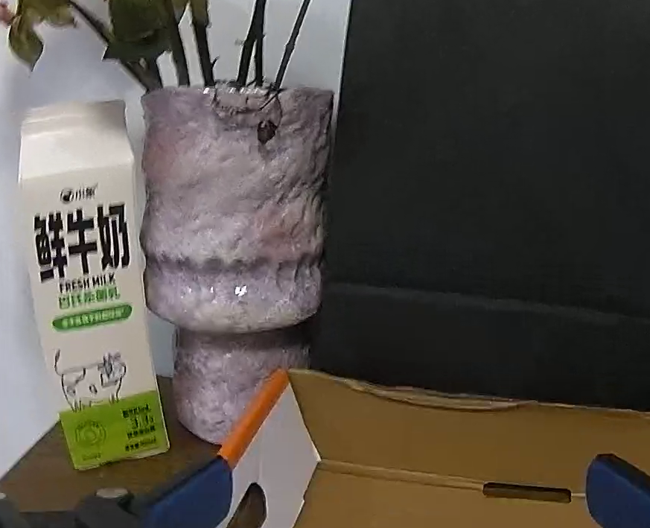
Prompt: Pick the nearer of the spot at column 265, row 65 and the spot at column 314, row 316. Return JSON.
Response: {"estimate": "spot at column 314, row 316"}

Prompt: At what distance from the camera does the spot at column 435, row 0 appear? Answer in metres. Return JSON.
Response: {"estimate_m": 0.282}

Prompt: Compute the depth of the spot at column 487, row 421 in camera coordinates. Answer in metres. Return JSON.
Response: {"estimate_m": 0.314}

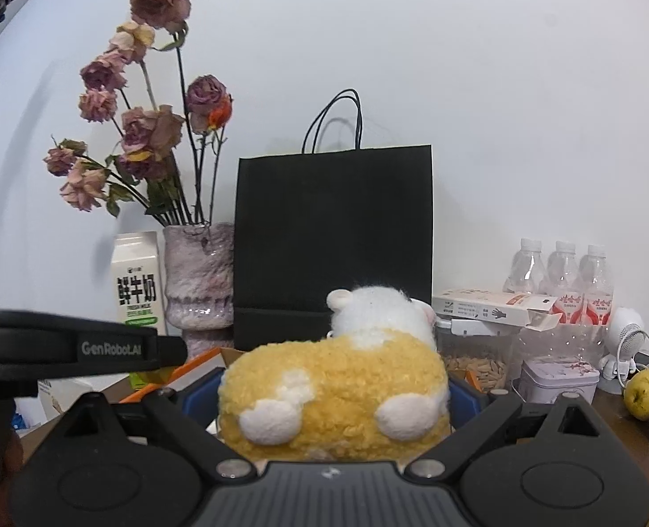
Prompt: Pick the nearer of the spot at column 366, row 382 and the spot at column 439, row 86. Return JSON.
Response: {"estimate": "spot at column 366, row 382"}

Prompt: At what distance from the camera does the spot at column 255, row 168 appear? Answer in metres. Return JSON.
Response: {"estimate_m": 0.412}

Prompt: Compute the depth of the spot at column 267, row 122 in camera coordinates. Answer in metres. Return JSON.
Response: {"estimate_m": 0.511}

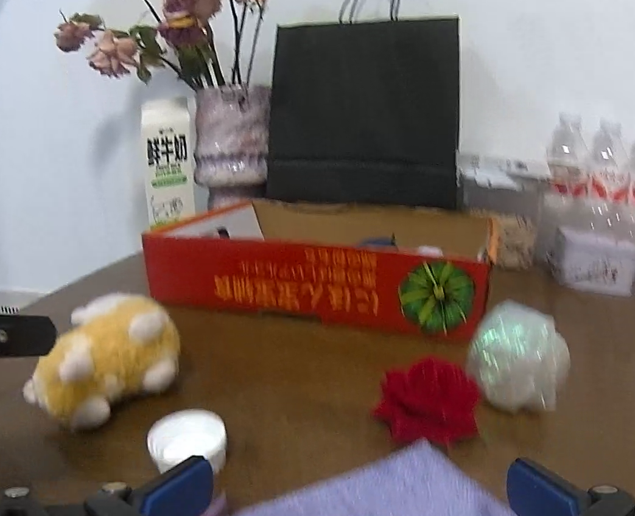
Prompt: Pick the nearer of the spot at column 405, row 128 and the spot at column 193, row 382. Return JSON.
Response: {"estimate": "spot at column 193, row 382"}

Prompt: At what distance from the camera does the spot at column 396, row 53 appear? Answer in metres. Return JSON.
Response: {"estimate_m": 0.531}

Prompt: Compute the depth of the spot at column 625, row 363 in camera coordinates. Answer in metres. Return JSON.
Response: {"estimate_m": 0.301}

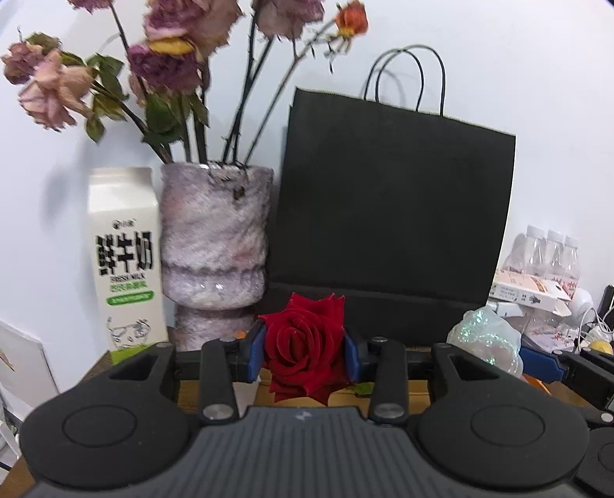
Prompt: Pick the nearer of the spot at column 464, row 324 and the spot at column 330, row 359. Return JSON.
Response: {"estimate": "spot at column 330, row 359"}

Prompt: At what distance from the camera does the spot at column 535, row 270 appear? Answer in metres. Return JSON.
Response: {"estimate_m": 0.388}

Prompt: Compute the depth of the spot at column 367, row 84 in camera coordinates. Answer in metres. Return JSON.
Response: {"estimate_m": 0.344}

